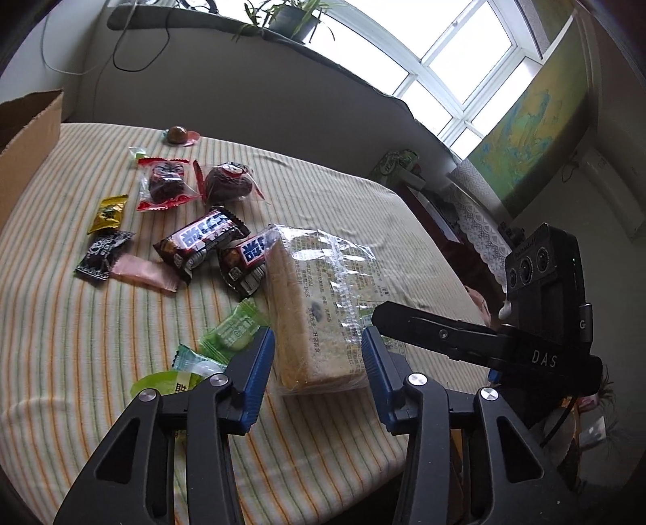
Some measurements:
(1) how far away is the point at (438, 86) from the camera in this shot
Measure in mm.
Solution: About 1367 mm from the camera.
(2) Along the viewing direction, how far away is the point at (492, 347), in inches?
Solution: Approximately 3.4 in.
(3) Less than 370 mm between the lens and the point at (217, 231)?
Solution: yes
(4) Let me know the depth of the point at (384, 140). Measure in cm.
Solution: I'd say 84.3 cm.
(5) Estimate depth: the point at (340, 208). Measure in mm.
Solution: Maybe 335 mm.
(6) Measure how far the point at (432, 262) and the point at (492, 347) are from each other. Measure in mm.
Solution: Close to 317 mm.
